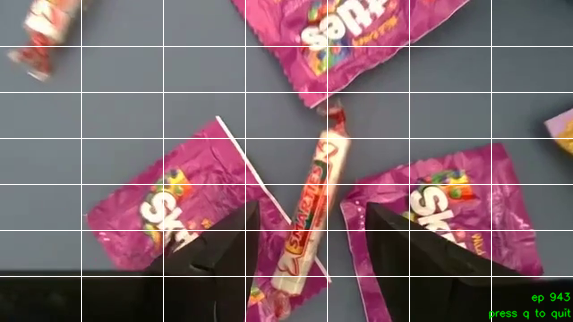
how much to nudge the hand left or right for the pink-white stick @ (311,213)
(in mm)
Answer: left 2mm
